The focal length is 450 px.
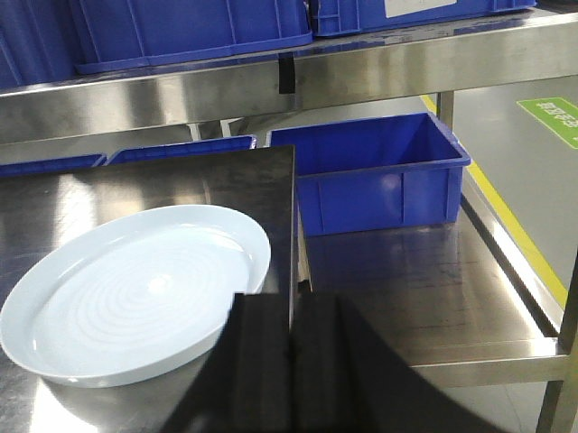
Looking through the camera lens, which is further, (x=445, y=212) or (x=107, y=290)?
(x=445, y=212)

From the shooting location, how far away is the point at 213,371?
8.5cm

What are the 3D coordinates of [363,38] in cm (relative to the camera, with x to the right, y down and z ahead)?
(9.7, -21.5, 60.3)

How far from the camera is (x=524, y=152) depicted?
2.184 meters

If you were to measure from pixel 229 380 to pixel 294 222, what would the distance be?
0.318m

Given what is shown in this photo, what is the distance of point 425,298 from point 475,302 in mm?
91

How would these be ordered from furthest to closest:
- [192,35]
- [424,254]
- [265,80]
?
1. [424,254]
2. [192,35]
3. [265,80]

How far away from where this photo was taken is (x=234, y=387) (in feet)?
0.264

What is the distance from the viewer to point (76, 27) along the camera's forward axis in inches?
25.52

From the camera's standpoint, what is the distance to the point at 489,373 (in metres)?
0.733

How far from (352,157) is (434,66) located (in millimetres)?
862

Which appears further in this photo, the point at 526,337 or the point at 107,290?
the point at 526,337

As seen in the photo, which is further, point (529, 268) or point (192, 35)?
point (529, 268)

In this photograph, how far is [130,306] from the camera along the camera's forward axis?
0.333m

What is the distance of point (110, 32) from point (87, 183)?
9.42 inches

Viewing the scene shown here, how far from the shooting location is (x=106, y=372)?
26.6 centimetres

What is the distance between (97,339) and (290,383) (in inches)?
10.59

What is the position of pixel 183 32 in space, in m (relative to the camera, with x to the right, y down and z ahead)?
(-0.153, -0.238, 0.646)

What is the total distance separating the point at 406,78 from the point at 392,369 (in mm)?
462

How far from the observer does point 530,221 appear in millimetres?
1704

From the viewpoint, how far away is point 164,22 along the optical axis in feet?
2.097

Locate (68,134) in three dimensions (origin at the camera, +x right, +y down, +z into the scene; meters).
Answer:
(-0.264, -0.077, 0.537)

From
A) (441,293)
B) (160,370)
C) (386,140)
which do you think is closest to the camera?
(160,370)
